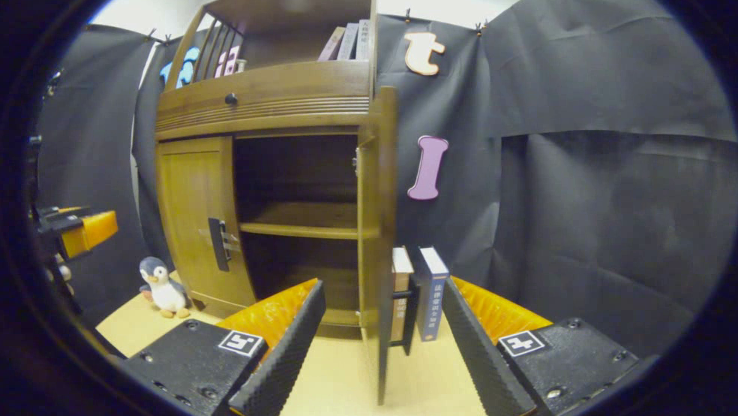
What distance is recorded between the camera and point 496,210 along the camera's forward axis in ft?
3.38

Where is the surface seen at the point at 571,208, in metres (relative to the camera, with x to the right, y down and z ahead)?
(0.587, 0.017, 0.514)

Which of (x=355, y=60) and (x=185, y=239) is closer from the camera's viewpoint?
(x=355, y=60)

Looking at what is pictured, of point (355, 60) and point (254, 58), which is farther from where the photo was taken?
point (254, 58)

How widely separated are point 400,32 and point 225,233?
3.796 ft

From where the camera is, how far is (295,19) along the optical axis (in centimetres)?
56.8

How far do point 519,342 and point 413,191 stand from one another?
3.150ft

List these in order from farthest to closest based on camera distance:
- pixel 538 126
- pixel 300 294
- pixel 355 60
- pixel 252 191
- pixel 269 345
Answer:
1. pixel 252 191
2. pixel 538 126
3. pixel 355 60
4. pixel 300 294
5. pixel 269 345

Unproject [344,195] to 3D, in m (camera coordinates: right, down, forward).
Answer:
(-0.086, -0.049, 0.834)

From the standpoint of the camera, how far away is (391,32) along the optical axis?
0.82m

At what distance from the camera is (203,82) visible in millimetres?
374

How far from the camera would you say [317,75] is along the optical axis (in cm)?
37.3

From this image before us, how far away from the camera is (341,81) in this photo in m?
0.38

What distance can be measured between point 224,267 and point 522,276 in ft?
3.19

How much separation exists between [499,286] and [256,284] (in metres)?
0.99

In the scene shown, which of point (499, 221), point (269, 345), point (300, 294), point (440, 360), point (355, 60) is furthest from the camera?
point (499, 221)

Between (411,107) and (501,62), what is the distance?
493 millimetres

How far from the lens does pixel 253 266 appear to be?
0.55 metres

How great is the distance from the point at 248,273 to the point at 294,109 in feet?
1.40

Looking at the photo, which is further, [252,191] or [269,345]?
[252,191]

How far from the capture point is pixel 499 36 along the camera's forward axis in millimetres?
683

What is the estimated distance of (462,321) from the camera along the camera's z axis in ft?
0.35

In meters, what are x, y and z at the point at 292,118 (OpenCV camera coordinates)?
(-0.142, -0.183, 0.394)
